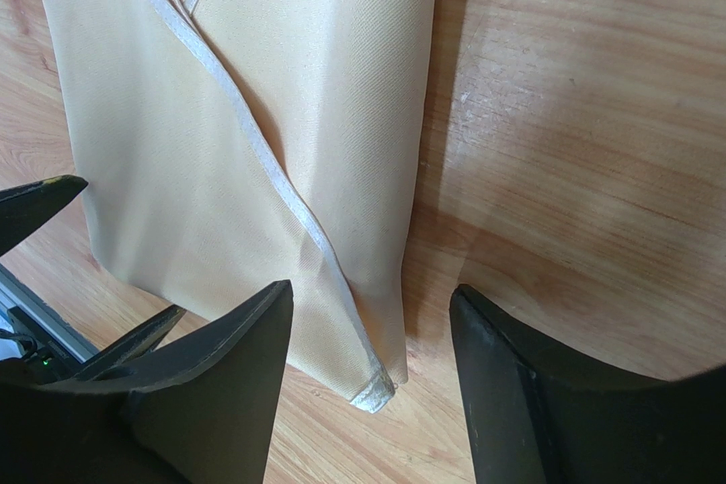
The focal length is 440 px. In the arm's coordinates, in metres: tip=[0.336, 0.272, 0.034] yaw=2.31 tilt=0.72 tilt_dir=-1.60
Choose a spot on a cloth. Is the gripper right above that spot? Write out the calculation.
Cloth: pixel (306, 106)
Spot straight below the gripper: (376, 284)
Gap right in the picture: about -0.032 m
Gap up in the picture: about 0.059 m
Picture right, in the arm's axes = (cos(yaw), sin(yaw)) = (cos(2.31), sin(2.31)) = (-0.674, 0.739)
Picture up, in the arm's axes = (-sin(yaw), cos(yaw)) = (-0.739, -0.674)
Move = gap right * picture right + gap up * picture up = -0.032 * (-0.674, 0.739) + 0.059 * (-0.739, -0.674) = (-0.022, -0.063) m
Goal = tip + move = (0.336, 0.272) + (-0.022, -0.063) = (0.314, 0.209) m
Distance to move = sqrt((-0.022)^2 + (-0.063)^2) = 0.067 m
Lined up (within 0.02 m)? 0.067 >= 0.02, so no
